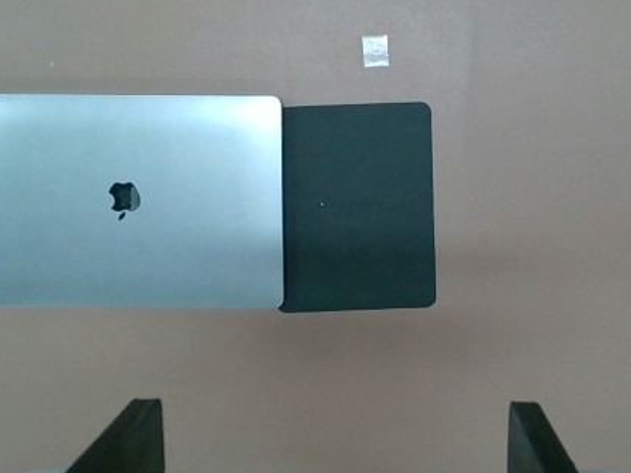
range to pixel (18, 126) (cm)	58.6
sensor-to-pixel (80, 402) distance (cm)	65.0
measured depth of pixel (512, 307) (cm)	58.9
pixel (433, 154) distance from lens (cm)	56.6
est. distance pixel (489, 71) to pixel (80, 402) (cm)	53.9
true distance pixel (433, 154) to pixel (472, 374) (cm)	23.2
farther from lens, pixel (324, 446) or pixel (489, 71)	pixel (324, 446)
